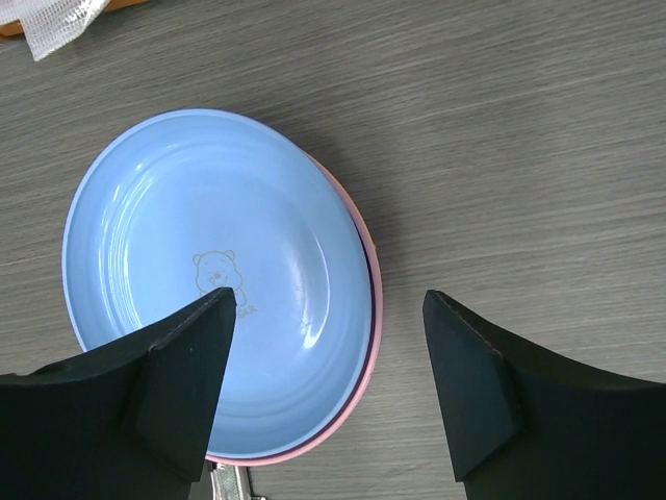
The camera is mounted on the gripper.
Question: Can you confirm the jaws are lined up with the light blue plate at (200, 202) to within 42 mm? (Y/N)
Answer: N

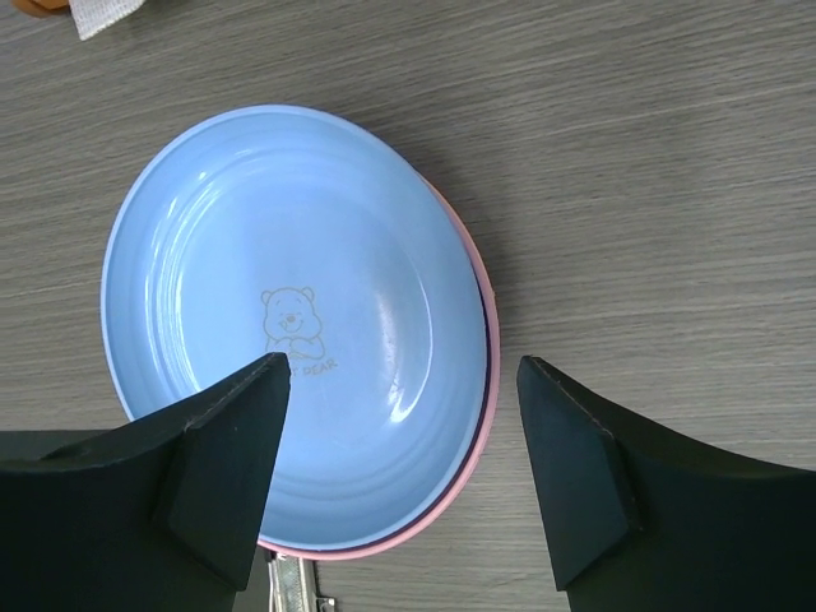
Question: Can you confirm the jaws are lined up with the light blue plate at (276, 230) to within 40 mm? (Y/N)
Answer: N

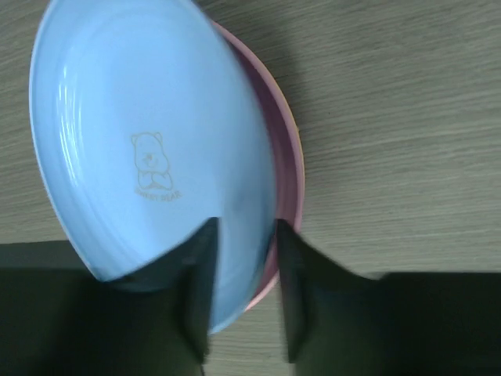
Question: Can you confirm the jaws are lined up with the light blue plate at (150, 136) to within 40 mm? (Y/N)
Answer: N

